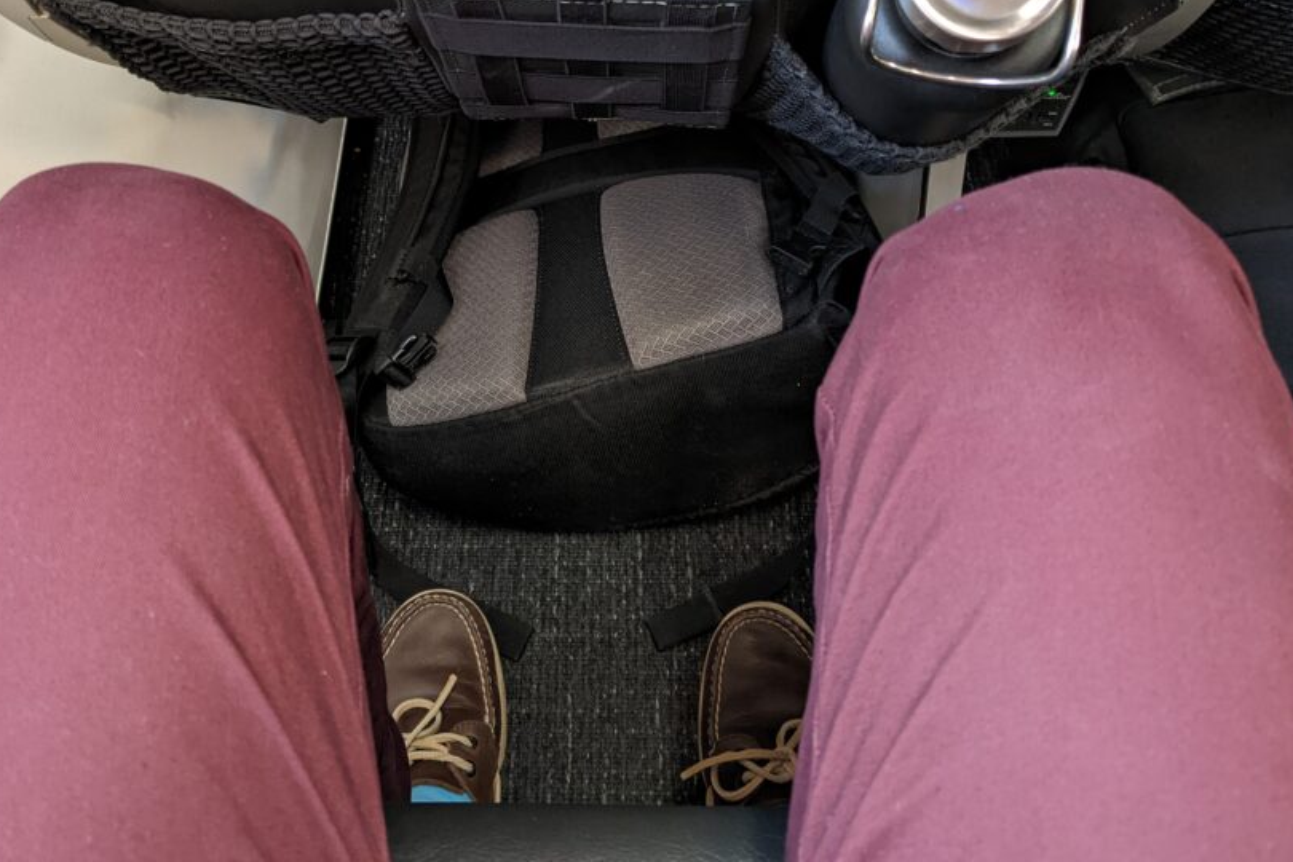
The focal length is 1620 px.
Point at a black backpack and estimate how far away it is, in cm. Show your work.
Position in the image: (604, 318)
Endpoints: (339, 377), (862, 264)
Apparent span = √((862 - 339)² + (377 - 264)²) = 535 px
Physical span ≈ 32.9 cm
Depth = focal length × physical span / apparent span = 1620 × 32.9 / 535 = 99.6 cm
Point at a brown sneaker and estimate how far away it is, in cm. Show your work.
Position in the image: (447, 693)
Endpoints: (427, 589), (478, 802)
Apparent span = √((478 - 427)² + (802 - 589)²) = 219 px
Physical span ≈ 13.7 cm
Depth = focal length × physical span / apparent span = 1620 × 13.7 / 219 = 101.3 cm
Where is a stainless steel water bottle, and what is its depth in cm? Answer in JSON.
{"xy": [955, 11], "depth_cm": 63.0}
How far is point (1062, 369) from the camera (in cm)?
65.8
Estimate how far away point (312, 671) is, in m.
0.670
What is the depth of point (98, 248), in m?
0.679
